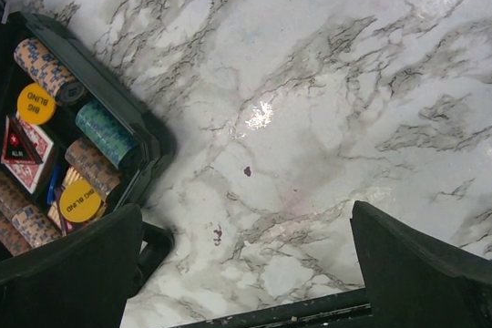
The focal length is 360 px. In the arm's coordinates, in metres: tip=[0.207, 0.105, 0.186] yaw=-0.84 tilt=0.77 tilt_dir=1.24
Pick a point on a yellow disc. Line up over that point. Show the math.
Yellow disc: pixel (35, 104)
Where the gripper would land: (343, 147)
Gap right in the picture ≈ -0.348 m
Gap up in the picture ≈ 0.038 m
Picture right, in the arm's axes = (cos(yaw), sin(yaw)) = (cos(-0.84), sin(-0.84)) = (0.667, -0.745)
Picture up, in the arm's axes = (-sin(yaw), cos(yaw)) = (0.745, 0.667)
Move = gap right * picture right + gap up * picture up = -0.348 * (0.667, -0.745) + 0.038 * (0.745, 0.667) = (-0.204, 0.285) m
Goal = tip + move = (0.207, 0.105) + (-0.204, 0.285) = (0.003, 0.390) m
Length of the move = sqrt((-0.204)^2 + 0.285^2) = 0.350 m
Already lined up (within 0.02 m)? 0.350 >= 0.02, so no
